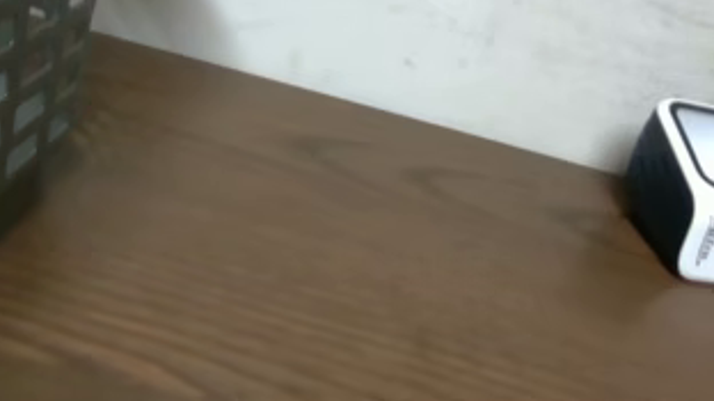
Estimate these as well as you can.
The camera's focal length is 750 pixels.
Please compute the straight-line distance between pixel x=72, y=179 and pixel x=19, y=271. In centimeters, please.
8.8
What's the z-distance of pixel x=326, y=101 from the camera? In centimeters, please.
60.9
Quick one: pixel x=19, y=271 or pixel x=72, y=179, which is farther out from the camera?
pixel x=72, y=179
